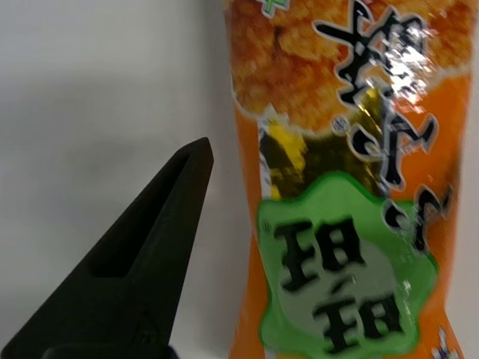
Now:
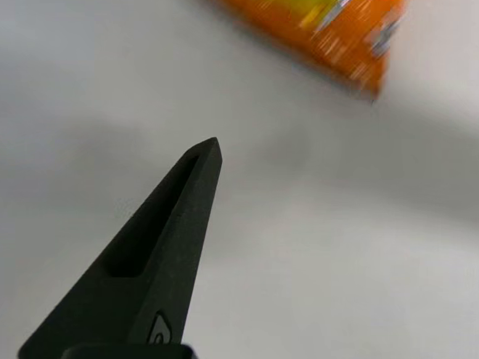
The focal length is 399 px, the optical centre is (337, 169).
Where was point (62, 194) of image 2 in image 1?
out of view
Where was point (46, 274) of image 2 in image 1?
[131, 92]
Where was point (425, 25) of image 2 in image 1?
out of view
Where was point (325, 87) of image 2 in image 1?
out of view
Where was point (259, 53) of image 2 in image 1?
out of view
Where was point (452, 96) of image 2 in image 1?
out of view
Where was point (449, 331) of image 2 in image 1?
out of view
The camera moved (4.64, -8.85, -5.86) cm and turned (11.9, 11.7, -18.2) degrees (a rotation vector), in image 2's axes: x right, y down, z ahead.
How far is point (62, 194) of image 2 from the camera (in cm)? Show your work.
In image 1: out of view, so can't triangulate
Depth by eye ≈ 21.4 cm
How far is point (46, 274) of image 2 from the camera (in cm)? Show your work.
In image 1: (131, 92)
Lens distortion: small
With the camera's turn undone = (131, 92) rotated by (-11.9, -11.7, 18.2) degrees = (52, 91)
Parallax in y = 91 - 274 = -183 px
Pixels from centre = 91 - 169 = -78 px
Depth = (focal length × move down - pixels from centre × move ahead) / parallax = (399 × (-8.85) - (-78) × (-5.86)) / (-183) = (-3531.15 - 457.08) / (-183) = -3988.23 / (-183) = 21.8 cm
